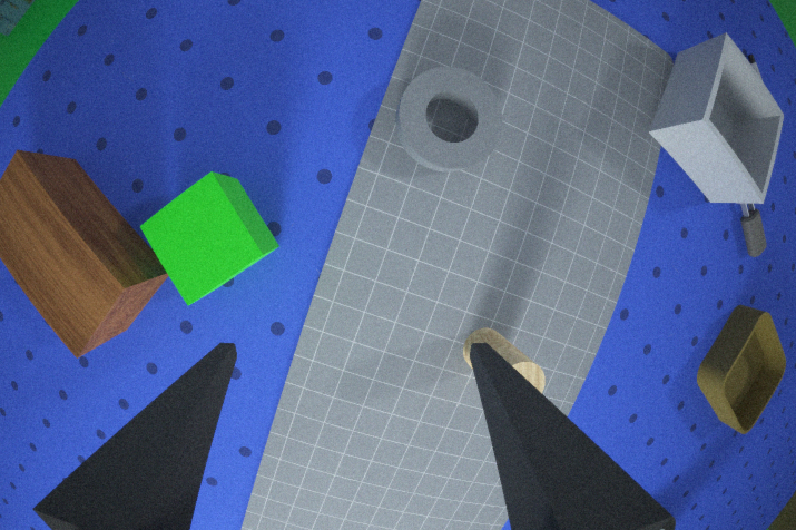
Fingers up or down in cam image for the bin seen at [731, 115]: up
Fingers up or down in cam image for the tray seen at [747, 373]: down
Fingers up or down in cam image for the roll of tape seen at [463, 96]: up
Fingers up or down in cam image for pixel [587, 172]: up
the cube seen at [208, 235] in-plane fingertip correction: 3 in to the left and 0 in up
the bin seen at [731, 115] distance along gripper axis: 7 in
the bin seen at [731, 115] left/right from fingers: 13 in to the right
